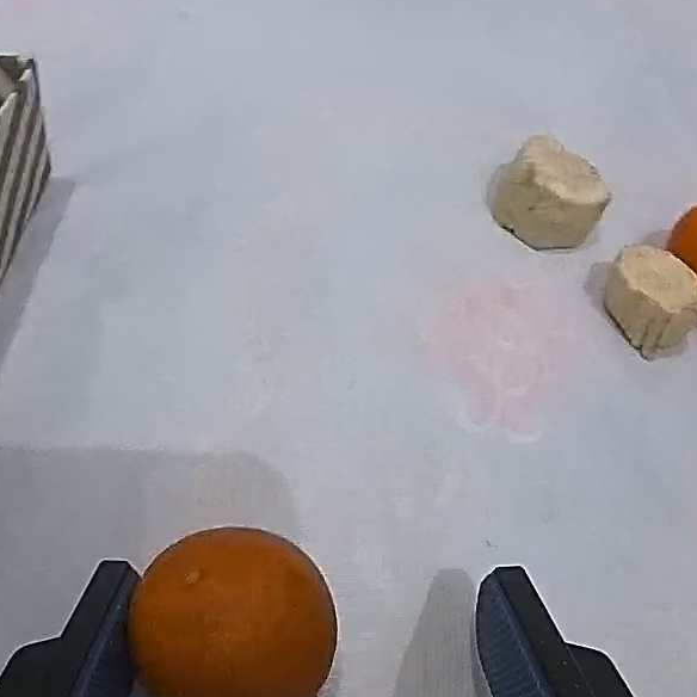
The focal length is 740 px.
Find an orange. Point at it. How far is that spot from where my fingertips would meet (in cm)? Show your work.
Where the fingertips would meet: at (309, 599), depth ≈ 13.1 cm
Orange: at (229, 617), depth ≈ 9.7 cm
Forward = object depth - fingertip depth = 9.7 - 13.1 = -3.4 cm
Right of the fingertips ≈ -1.1 cm
Down from the fingertips ≈ -0.6 cm
Total distance = √(forward² + right² + down²) = √((-3.4)² + (-1.1)² + (-0.6)²) = 3.6 cm
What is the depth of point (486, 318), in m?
0.170
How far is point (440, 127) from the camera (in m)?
0.209
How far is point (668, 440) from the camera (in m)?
0.159
